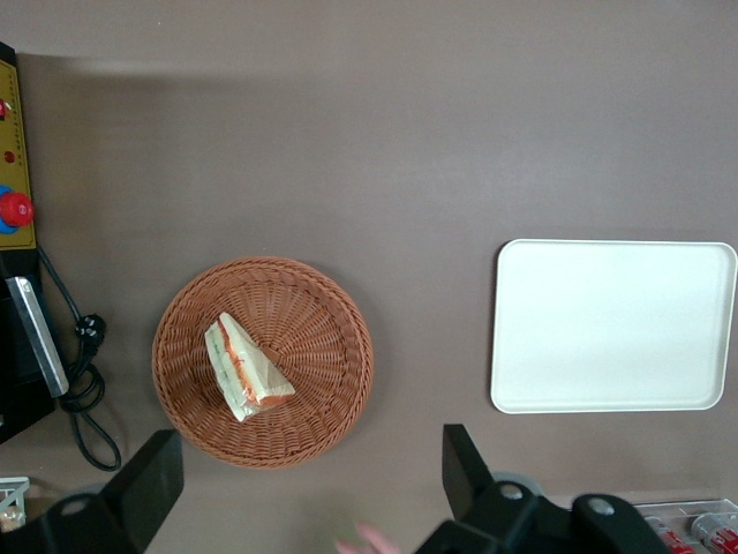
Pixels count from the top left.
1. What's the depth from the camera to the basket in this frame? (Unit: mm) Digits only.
633
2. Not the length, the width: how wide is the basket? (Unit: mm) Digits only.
292
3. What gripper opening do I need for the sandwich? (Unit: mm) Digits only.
70
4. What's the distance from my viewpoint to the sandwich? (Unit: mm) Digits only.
537
